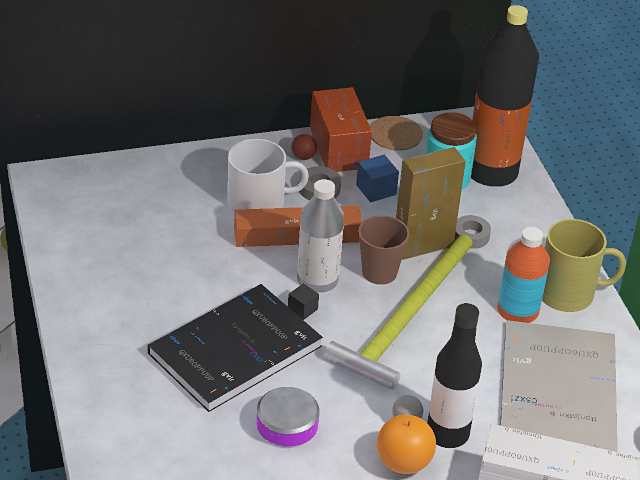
Query: Give me the range from the camera to the bottle seen at (320, 239). Report lengths in m. Round it.
Result: About 2.3 m from the camera.
Query: How far is the bottle seen at (320, 239) from the can seen at (287, 416)? Report lengths in m. Round it.
Result: Close to 0.3 m.
Query: what is distance of pixel (3, 421) to the camera
Report lengths in m. Round it.
Result: Depth: 3.2 m.
Query: Does pixel (531, 132) appear deeper in the image than the can seen at (287, 416)? Write 1 for yes and 0 for no.
Result: 1
Query: Give me the range from the camera to the mug seen at (259, 175). Report lengths in m. Round it.
Result: I'd say 2.4 m.
Query: Pixel (371, 104) to the mug seen at (259, 175), how far? Report lengths in m. Round it.
Result: Just about 0.4 m.
